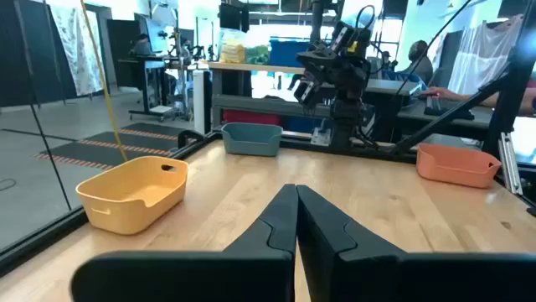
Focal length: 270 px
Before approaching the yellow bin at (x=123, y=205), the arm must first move 19.8 cm left and 12.5 cm down.
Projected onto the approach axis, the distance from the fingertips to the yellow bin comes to 20.4 cm.
